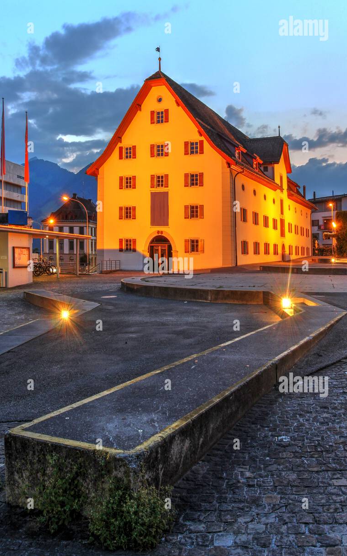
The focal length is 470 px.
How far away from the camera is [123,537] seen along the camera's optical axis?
263 cm

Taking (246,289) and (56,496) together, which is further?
(246,289)

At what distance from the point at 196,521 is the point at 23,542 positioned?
102 cm

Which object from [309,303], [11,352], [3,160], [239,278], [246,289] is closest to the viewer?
[11,352]

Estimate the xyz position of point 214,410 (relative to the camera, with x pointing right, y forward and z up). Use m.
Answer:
(0.34, 3.99, -1.12)

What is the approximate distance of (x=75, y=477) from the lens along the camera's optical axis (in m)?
2.94

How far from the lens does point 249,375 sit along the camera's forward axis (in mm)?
5036

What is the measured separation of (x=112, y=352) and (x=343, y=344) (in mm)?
3846

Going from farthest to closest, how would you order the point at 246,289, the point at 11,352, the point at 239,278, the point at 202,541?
the point at 239,278
the point at 246,289
the point at 11,352
the point at 202,541

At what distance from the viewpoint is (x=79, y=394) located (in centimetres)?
554

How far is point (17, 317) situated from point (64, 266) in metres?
44.2

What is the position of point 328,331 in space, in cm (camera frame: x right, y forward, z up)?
(284, 870, -98)

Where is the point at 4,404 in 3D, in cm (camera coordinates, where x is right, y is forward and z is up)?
(-196, 544, -147)

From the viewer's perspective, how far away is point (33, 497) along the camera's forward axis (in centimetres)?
302

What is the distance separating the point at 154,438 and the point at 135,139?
3862cm

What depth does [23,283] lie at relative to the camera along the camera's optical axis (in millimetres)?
27455

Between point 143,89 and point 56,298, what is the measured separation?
28.0m

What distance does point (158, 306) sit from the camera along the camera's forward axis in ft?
49.3

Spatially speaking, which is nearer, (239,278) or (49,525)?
(49,525)

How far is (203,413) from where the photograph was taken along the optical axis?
149 inches

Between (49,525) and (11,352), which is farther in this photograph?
(11,352)

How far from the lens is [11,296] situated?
20.3 m

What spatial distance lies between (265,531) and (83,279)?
100ft
